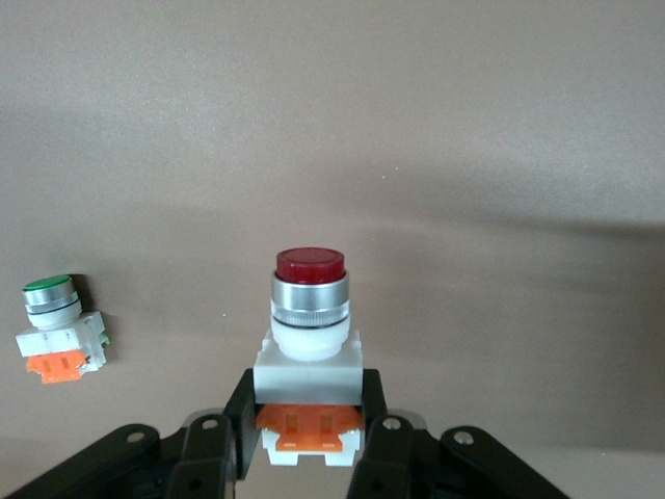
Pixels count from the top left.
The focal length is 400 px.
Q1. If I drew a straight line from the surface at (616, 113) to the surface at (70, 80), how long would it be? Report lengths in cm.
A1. 32.6 cm

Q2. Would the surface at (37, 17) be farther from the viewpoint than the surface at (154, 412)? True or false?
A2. False

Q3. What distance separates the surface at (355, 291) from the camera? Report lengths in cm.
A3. 26.8 cm

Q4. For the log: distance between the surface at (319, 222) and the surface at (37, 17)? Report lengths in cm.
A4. 19.5 cm

